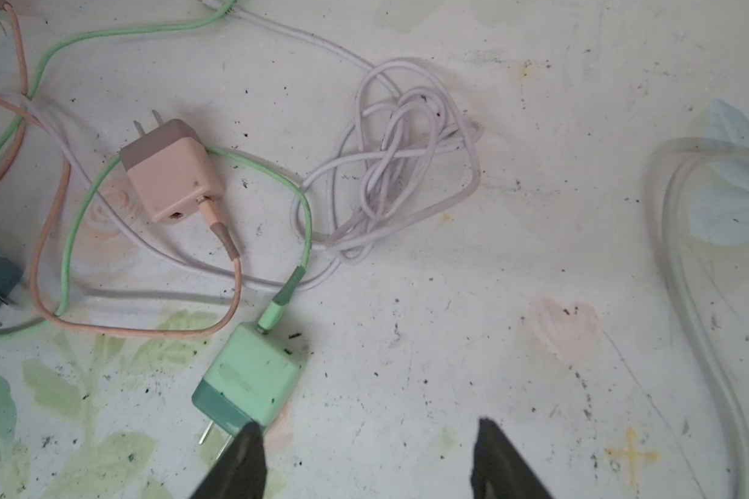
| breadth of the teal block plug seen at column 244, row 388 | 4.2 centimeters. |
| the teal block plug seen at column 244, row 388 camera range | 20.7 centimeters. |
